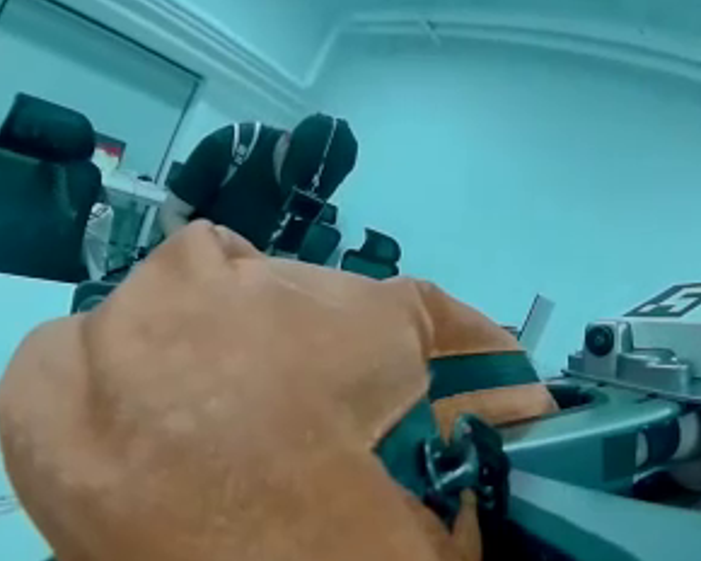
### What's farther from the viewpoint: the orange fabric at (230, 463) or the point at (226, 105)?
The point at (226, 105).

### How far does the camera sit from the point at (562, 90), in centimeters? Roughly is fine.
Approx. 195 cm.

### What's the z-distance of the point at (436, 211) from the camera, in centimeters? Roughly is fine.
Approx. 238 cm.

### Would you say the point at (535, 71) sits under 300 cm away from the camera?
Yep.

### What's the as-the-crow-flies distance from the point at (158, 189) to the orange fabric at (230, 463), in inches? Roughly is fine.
Approx. 129 in.

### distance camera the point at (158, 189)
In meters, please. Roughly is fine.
Approx. 2.84 m.

